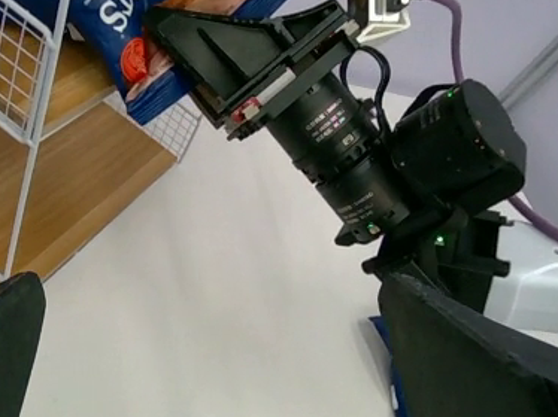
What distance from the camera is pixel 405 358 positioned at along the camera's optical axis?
0.455 ft

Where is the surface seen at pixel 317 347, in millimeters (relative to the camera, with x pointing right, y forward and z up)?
(40, 636, -152)

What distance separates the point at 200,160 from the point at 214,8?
1.231 feet

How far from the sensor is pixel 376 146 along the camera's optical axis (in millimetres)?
380

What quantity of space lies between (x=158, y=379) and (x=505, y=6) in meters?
0.81

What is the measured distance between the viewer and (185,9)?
35.6 cm

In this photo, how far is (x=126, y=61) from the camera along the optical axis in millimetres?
348

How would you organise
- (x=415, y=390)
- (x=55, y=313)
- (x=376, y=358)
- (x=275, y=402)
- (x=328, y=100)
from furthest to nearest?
(x=376, y=358) → (x=275, y=402) → (x=55, y=313) → (x=328, y=100) → (x=415, y=390)

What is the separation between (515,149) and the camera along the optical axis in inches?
13.95

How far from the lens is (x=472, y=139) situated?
33.6 cm

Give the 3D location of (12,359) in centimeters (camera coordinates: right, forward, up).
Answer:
(-5.8, 12.1, -3.3)

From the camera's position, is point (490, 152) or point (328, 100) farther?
point (328, 100)

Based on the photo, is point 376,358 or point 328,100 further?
point 376,358

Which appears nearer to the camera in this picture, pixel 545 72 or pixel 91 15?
pixel 91 15

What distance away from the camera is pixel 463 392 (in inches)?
4.21

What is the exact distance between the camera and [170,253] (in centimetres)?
61.8

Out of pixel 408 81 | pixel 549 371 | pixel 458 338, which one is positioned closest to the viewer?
pixel 549 371

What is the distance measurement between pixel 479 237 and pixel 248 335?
28.4 cm

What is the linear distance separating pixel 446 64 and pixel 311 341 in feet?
2.06

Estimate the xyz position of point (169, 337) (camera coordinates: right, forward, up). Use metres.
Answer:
(-0.108, 0.558, -0.126)

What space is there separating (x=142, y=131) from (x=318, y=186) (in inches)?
14.19

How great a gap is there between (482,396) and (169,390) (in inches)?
18.44

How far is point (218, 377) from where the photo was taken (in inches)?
21.99
